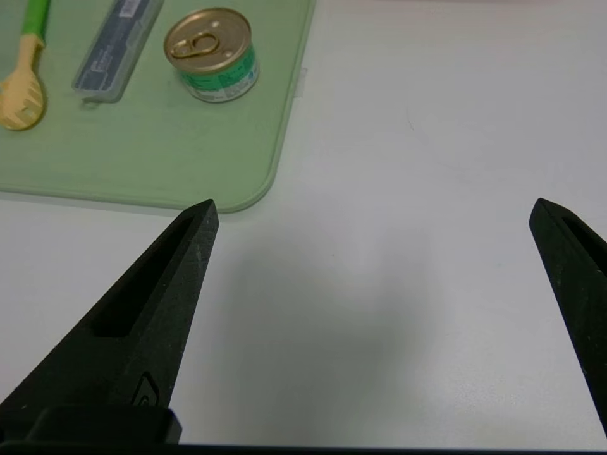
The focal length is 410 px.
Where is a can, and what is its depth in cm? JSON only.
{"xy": [208, 40], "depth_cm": 30.5}
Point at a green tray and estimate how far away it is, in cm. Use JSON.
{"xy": [160, 149], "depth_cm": 30.8}
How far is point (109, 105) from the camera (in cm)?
32.9
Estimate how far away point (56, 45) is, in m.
0.361
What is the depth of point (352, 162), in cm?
29.3
